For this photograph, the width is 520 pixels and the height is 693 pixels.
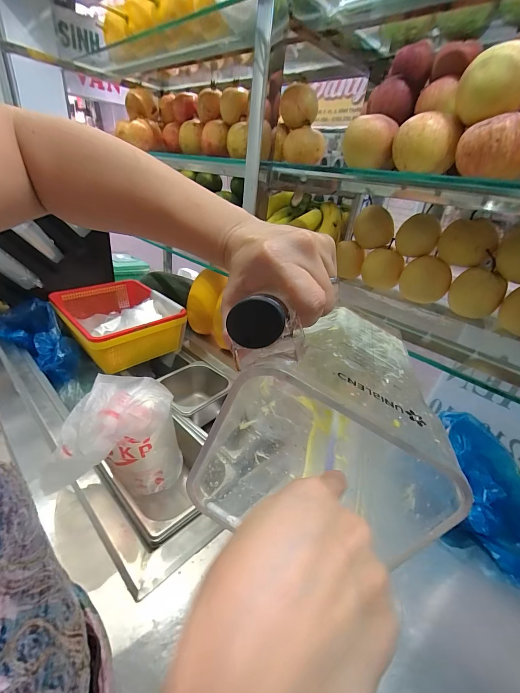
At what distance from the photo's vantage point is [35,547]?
0.206 meters

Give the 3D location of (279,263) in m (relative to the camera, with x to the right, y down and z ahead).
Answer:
(0.011, -0.048, 0.179)

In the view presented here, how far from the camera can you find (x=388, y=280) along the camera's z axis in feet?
2.094

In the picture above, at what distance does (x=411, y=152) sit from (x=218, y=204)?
294 mm

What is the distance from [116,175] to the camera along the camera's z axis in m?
0.229

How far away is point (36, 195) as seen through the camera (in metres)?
0.236

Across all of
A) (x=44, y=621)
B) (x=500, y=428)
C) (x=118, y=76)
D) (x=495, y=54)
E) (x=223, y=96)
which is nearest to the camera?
(x=44, y=621)

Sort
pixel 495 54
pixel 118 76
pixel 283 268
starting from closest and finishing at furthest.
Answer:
pixel 283 268
pixel 495 54
pixel 118 76

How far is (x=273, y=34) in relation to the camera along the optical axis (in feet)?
1.862

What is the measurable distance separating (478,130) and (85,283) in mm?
1030

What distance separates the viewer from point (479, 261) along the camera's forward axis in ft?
1.740

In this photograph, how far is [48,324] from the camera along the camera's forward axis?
2.829 feet

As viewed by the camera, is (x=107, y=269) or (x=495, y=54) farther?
(x=107, y=269)

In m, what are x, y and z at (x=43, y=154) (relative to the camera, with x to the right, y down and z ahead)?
(-0.153, -0.137, 0.219)

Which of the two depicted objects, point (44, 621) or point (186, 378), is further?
point (186, 378)

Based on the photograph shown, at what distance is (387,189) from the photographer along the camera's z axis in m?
0.453

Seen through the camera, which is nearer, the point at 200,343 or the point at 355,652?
the point at 355,652

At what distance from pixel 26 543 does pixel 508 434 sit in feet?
2.546

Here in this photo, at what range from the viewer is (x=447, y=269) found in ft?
1.856

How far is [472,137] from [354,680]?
454 millimetres

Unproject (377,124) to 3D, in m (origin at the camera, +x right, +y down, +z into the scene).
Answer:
(0.156, -0.296, 0.410)

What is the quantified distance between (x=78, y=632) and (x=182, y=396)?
0.620 m

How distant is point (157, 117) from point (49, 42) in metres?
1.669
